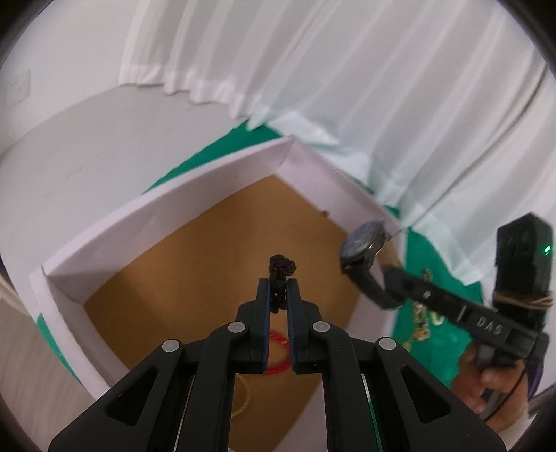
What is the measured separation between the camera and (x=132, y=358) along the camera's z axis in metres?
0.161

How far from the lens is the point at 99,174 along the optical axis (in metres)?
0.288

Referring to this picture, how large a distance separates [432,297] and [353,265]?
0.067m

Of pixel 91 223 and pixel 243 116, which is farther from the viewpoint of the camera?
pixel 243 116

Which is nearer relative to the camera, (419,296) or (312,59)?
(419,296)

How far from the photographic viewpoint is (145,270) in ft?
0.754

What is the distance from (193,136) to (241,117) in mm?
212

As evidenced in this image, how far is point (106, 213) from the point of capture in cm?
25.7

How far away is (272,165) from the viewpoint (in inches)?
16.81

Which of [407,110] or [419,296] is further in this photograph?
[407,110]

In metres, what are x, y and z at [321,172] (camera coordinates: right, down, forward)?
(0.093, -0.116, 0.416)

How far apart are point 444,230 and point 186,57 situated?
1.078m

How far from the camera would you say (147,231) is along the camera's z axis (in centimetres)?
22.2

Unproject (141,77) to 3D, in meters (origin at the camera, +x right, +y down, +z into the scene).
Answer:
(-0.509, -0.578, 0.531)

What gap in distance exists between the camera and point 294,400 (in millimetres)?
203

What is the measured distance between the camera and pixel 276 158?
407mm

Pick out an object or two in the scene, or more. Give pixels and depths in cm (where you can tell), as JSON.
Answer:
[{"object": "black braided cord", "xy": [281, 269]}, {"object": "red bracelet", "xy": [278, 355]}, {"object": "white box", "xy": [181, 195], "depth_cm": 23.5}, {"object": "watch", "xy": [363, 243], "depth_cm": 12.5}]

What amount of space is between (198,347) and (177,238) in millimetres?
242
